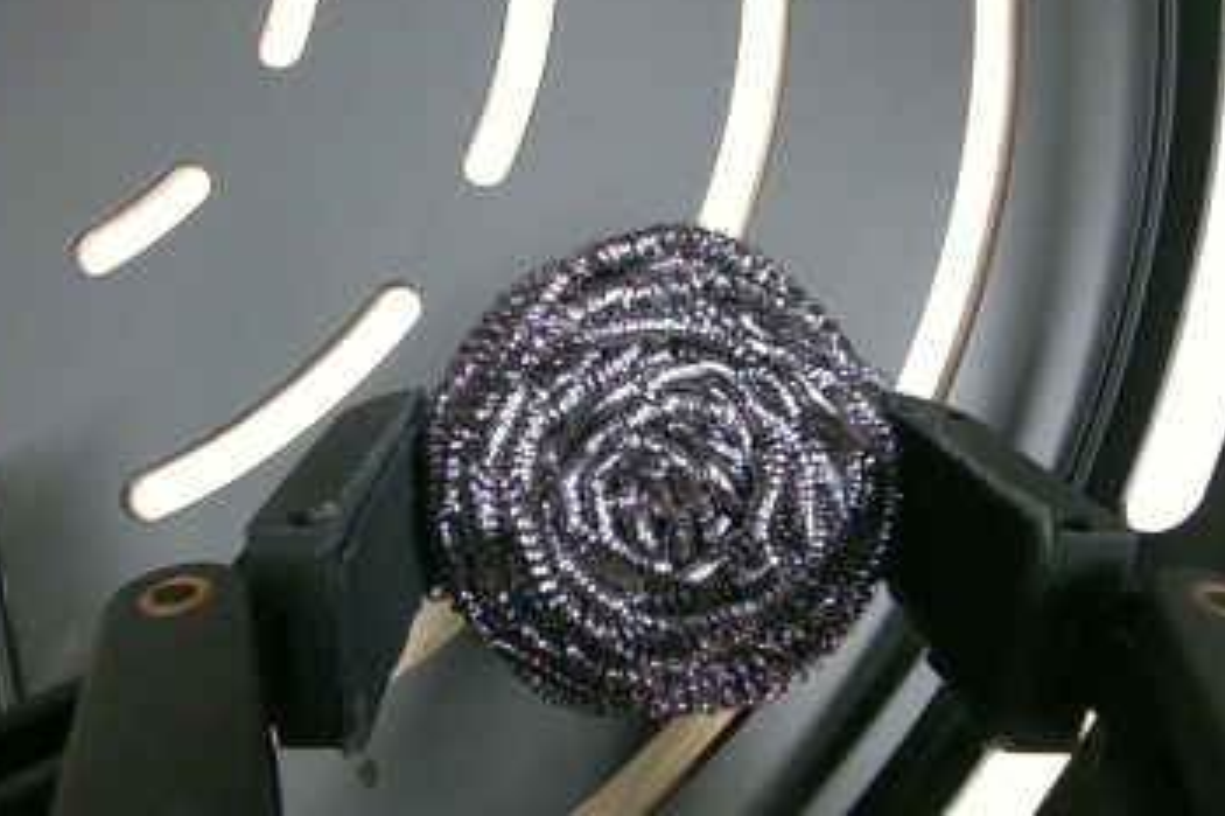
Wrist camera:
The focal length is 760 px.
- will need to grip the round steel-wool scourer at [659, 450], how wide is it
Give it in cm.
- A grasp on the round steel-wool scourer at [659, 450] requires a jaw opening of about 4.5 centimetres.
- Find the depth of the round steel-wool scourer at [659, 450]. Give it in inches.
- In this image, the depth of the round steel-wool scourer at [659, 450] is roughly 2.7 inches.
